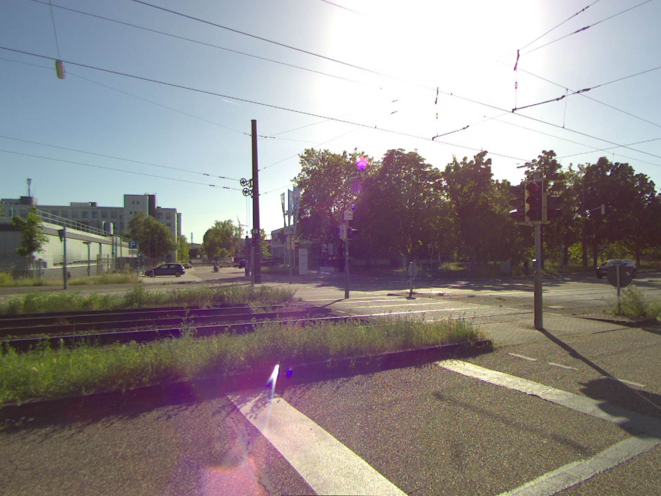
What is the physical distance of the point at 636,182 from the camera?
5947 centimetres

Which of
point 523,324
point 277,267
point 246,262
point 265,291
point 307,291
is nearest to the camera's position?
point 523,324

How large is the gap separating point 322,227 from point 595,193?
116 feet

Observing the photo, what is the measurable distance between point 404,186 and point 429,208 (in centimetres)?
398

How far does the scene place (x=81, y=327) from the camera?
8404 millimetres

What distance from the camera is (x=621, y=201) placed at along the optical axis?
5080 centimetres

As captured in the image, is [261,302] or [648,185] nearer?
[261,302]

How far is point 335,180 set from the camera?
5307 cm

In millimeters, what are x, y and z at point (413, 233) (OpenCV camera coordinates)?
(7995, -1350, 39411)

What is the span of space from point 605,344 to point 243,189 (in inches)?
962

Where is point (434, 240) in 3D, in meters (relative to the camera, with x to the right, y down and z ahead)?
(10.20, -0.68, 40.02)

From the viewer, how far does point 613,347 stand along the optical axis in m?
6.84

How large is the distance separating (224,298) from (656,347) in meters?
10.5

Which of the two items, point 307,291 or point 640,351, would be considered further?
point 307,291

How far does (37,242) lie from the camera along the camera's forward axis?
26660 millimetres

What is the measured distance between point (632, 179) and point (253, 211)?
195ft

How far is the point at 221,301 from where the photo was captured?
12.4 meters

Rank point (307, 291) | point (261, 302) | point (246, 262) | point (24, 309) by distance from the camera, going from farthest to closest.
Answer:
point (246, 262)
point (307, 291)
point (261, 302)
point (24, 309)

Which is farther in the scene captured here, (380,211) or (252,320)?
(380,211)

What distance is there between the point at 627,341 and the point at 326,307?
6.91 metres

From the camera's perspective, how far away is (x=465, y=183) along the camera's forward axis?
43449mm

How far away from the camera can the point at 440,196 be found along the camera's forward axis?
44.7m

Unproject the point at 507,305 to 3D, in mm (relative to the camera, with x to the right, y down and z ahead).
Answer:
(5382, 1680, 12357)
